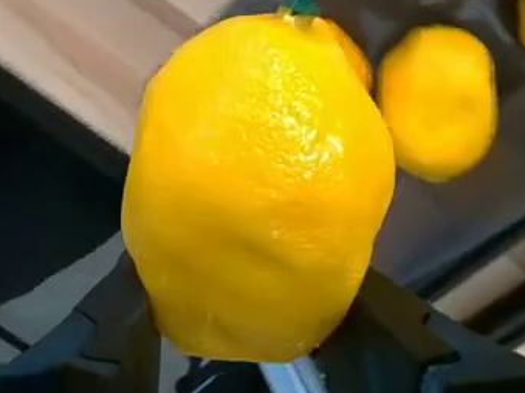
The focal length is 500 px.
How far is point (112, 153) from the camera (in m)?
0.327
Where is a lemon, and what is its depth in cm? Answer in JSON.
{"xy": [259, 191], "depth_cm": 7.3}
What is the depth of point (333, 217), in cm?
7.5
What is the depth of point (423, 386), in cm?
6.0
